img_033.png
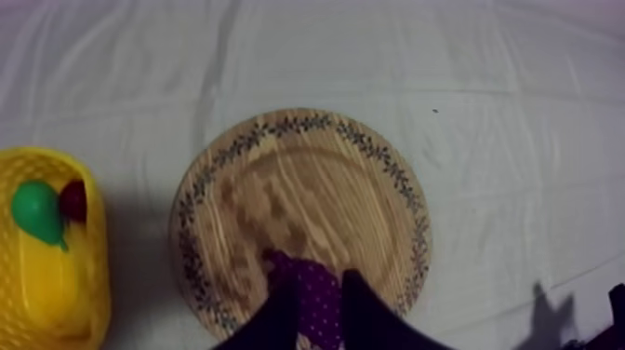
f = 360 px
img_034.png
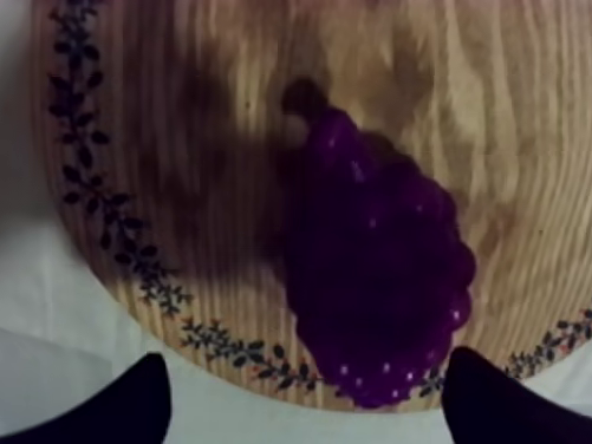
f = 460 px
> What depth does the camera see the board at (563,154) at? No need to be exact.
18 cm
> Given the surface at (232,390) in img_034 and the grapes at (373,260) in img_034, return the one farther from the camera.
the surface at (232,390) in img_034
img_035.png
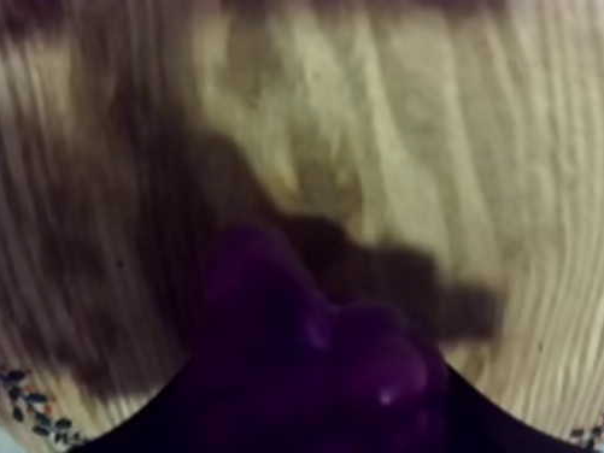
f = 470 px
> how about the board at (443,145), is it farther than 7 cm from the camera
yep
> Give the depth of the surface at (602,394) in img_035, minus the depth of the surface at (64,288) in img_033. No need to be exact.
-21 cm
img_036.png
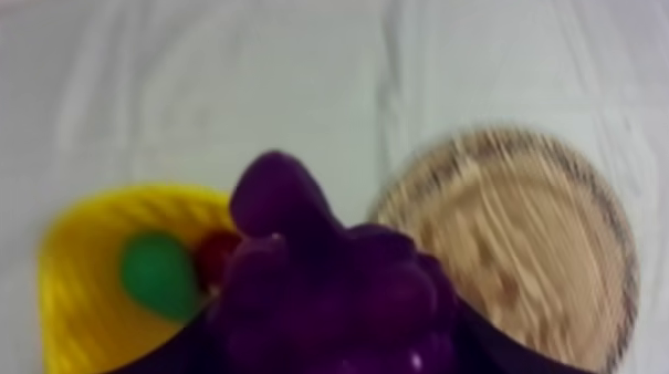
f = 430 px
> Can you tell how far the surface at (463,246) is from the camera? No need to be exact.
41 cm
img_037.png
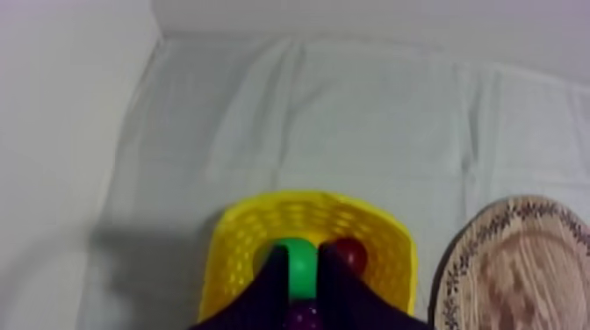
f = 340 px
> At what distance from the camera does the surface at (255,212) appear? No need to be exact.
34 cm
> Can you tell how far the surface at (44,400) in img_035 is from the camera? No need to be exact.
16 cm
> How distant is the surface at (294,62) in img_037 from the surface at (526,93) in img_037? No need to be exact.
43 cm
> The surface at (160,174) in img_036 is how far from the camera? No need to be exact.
42 cm
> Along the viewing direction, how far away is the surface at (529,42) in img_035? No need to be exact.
11 cm
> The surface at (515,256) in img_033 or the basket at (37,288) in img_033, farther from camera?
the surface at (515,256) in img_033
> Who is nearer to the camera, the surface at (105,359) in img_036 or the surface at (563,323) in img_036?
the surface at (105,359) in img_036
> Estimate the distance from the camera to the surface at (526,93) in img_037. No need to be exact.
51 cm
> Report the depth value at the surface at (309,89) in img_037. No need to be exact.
53 cm
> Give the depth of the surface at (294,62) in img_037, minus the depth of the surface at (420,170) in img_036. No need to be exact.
13 cm
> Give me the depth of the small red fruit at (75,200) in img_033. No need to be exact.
36 cm
